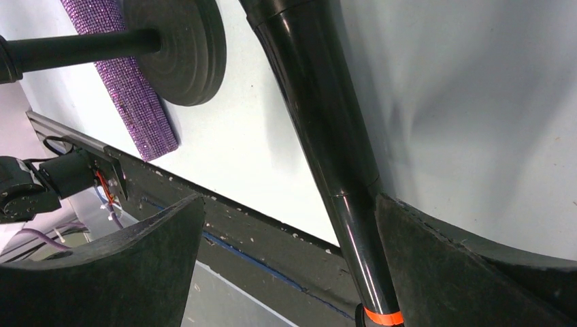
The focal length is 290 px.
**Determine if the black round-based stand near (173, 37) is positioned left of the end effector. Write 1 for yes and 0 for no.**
1

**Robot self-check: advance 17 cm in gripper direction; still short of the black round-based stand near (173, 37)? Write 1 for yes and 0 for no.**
0

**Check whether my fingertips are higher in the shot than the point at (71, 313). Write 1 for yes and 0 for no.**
1

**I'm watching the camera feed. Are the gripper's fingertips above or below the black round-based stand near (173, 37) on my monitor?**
below

